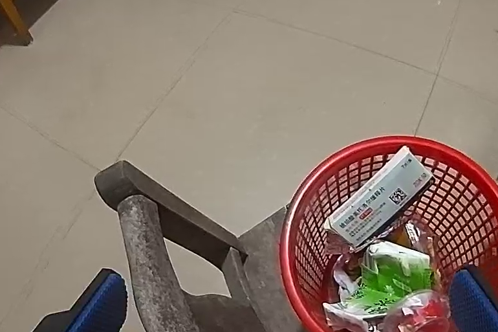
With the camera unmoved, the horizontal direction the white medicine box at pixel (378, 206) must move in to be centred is left.
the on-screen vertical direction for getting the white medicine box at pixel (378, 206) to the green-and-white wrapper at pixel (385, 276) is down
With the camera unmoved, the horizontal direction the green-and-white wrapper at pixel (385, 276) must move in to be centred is left.
